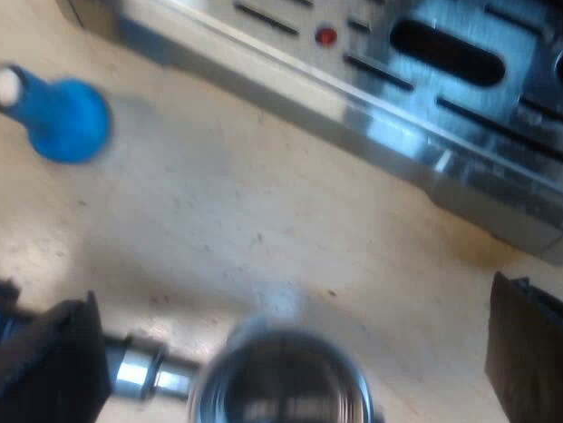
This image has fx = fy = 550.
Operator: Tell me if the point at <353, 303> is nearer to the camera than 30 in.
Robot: yes
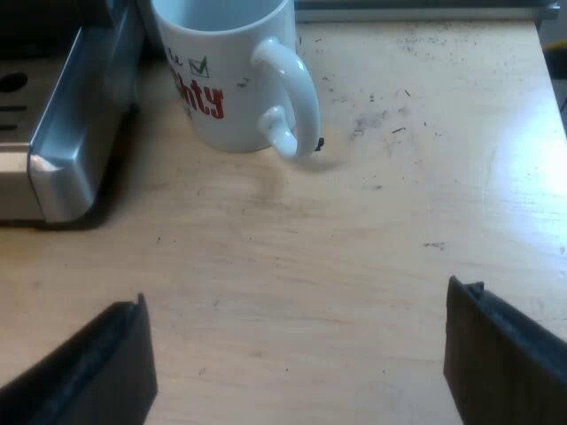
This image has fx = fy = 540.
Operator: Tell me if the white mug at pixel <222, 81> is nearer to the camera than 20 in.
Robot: yes
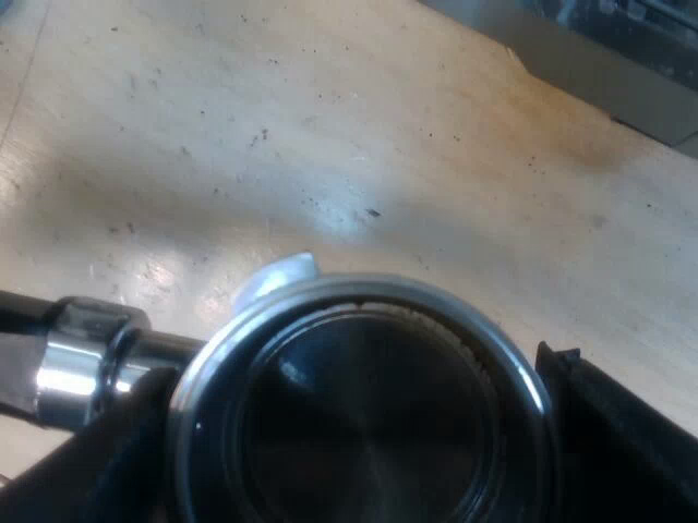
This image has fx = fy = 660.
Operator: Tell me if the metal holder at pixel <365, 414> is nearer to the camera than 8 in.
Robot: yes
